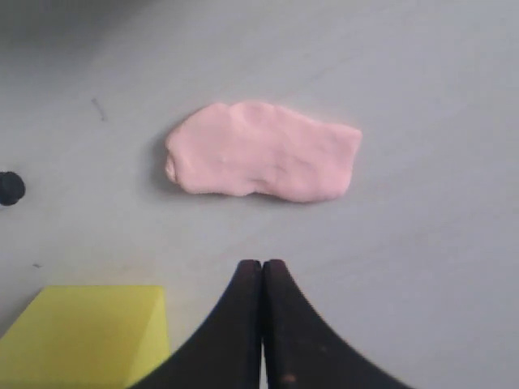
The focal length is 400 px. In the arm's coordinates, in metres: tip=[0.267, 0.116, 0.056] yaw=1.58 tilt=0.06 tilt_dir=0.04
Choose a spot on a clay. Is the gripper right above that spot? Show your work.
Clay: pixel (264, 160)
Where the gripper would land: (260, 196)
Gap right in the image ≈ 0.002 m
Gap up in the image ≈ 0.018 m
Image right, in the arm's axes = (cos(yaw), sin(yaw)) = (cos(1.58), sin(1.58)) = (-0.009, 1.000)
Image up, in the arm's axes = (-sin(yaw), cos(yaw)) = (-1.000, -0.009)
Move = gap right × image right + gap up × image up = 0.002 × (-0.009, 1.000) + 0.018 × (-1.000, -0.009) = (-0.018, 0.002) m
Target = tip + move = (0.267, 0.116) + (-0.018, 0.002) = (0.249, 0.118) m
Length of the move = √((-0.018)² + 0.002²) = 0.018 m
Lined up (within 0.02 m)? 0.018 < 0.02, so yes
